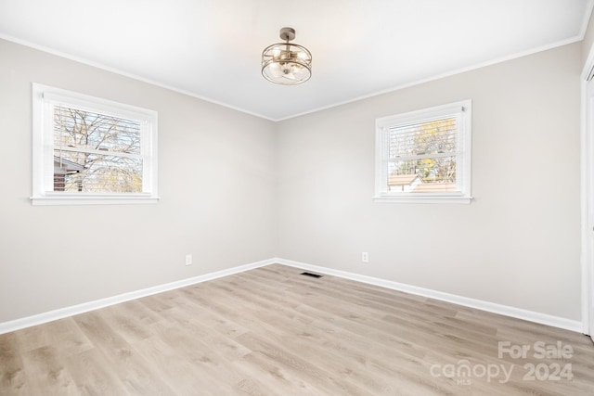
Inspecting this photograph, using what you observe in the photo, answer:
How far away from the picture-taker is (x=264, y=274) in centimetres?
437

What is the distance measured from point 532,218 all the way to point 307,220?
290 centimetres

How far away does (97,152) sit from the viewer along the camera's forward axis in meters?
3.11

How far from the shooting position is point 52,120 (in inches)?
111

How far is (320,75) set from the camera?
3.34m

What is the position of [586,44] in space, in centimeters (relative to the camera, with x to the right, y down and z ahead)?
(245, -130, 240)

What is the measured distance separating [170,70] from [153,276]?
249cm

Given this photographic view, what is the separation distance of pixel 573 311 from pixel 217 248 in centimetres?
410

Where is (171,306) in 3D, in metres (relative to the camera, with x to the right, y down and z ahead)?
(-1.38, 1.19, 3.11)

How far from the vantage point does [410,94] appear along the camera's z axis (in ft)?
11.8

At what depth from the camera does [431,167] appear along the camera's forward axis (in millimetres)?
3465

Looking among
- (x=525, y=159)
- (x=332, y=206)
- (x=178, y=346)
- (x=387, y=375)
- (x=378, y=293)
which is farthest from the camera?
(x=332, y=206)

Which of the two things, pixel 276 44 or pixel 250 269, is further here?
pixel 250 269

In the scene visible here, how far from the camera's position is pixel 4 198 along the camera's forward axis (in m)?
2.55

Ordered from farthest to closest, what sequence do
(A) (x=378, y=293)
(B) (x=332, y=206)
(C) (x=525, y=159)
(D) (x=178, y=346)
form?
(B) (x=332, y=206), (A) (x=378, y=293), (C) (x=525, y=159), (D) (x=178, y=346)

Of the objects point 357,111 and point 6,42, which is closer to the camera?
point 6,42

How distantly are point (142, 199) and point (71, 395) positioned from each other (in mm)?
2150

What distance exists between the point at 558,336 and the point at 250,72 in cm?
396

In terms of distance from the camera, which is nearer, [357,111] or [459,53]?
[459,53]

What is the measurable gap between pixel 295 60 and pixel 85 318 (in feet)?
10.5

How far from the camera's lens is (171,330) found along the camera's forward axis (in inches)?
101

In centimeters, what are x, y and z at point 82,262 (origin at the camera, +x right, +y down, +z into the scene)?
(-227, 69, 298)

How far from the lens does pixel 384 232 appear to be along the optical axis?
382cm
